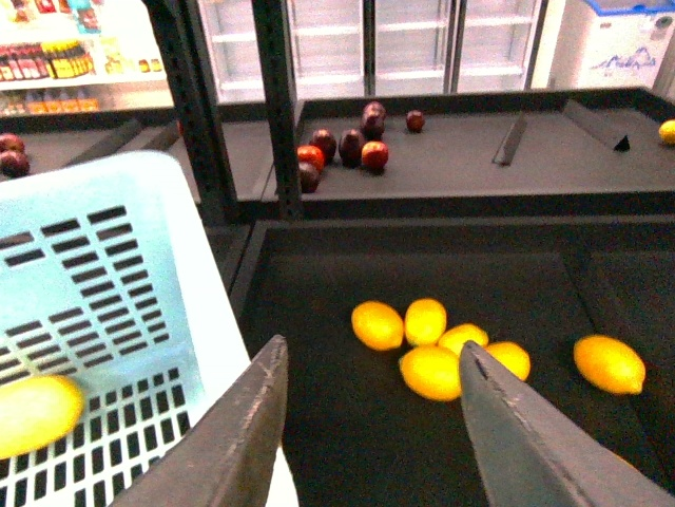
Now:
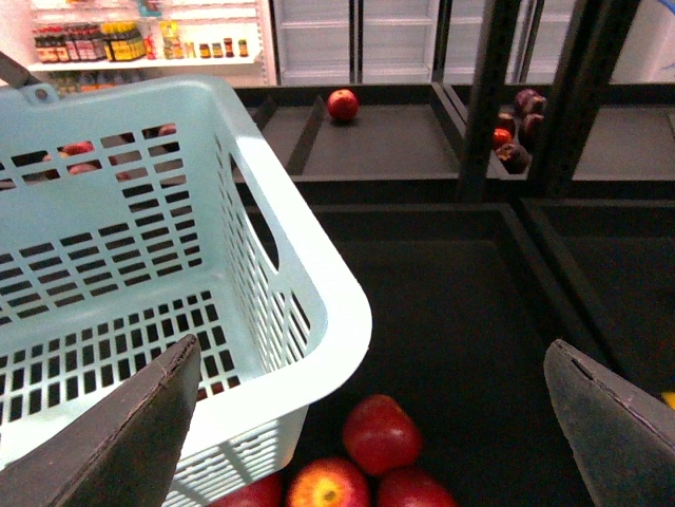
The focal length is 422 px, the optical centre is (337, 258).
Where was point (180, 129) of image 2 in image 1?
[131, 210]
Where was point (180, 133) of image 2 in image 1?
[132, 214]
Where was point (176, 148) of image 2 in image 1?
[129, 229]
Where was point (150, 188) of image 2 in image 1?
[103, 271]
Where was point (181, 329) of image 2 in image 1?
[146, 412]
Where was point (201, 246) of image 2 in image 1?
[167, 322]
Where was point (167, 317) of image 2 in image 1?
[130, 399]
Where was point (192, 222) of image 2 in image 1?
[154, 299]
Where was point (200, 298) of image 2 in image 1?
[167, 375]
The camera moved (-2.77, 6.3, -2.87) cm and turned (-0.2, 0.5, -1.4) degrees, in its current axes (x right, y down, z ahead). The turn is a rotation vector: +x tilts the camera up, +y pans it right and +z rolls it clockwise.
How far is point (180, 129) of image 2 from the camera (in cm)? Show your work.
Same point in image 1: (131, 210)
Lens distortion: small
With the camera's turn undone = (131, 210) rotated by (0.2, -0.5, 1.4) degrees = (128, 203)
Parallax in y = 203 - 129 = 74 px
Pixels from centre = 203 - 258 = -55 px
Depth = (focal length · move down - pixels from centre · move ahead) / parallax = (422 · 6.3 - (-55) · (-2.87)) / 74 = (2658.6 - 157.85) / 74 = 2500.75 / 74 = 33.8 cm
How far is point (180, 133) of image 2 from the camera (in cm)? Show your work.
Same point in image 1: (132, 214)
Lens distortion: small
With the camera's turn undone = (132, 214) rotated by (0.2, -0.5, 1.4) degrees = (129, 207)
Parallax in y = 207 - 133 = 74 px
Pixels from centre = 207 - 258 = -51 px
Depth = (focal length · move down - pixels from centre · move ahead) / parallax = (422 · 6.3 - (-51) · (-2.87)) / 74 = (2658.6 - 146.37) / 74 = 2512.23 / 74 = 33.9 cm
